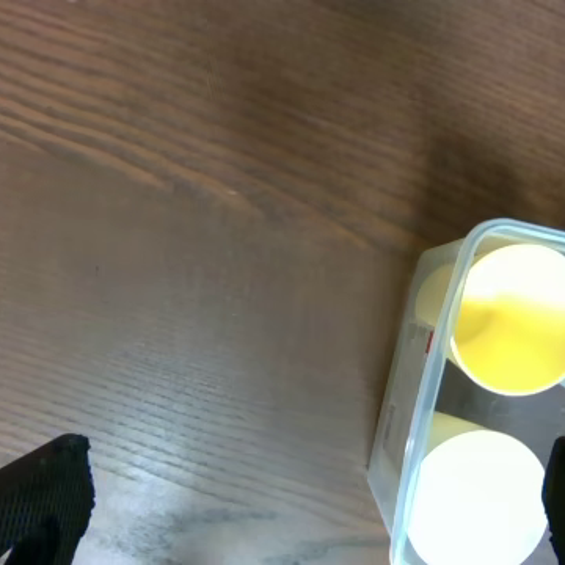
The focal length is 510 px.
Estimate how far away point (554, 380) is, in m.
0.263
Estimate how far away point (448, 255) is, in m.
0.288
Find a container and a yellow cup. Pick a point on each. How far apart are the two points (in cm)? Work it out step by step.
Container: pixel (550, 415), depth ≈ 35.3 cm
Yellow cup: pixel (524, 314), depth ≈ 30.2 cm
Gap across the image ≈ 8.3 cm
Depth gap = 35.3 − 30.2 = 5.1 cm
Distance = √(gap across the image² + depth gap²) = √(8.3² + 5.1²) = 9.7 cm
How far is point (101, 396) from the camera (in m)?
0.313
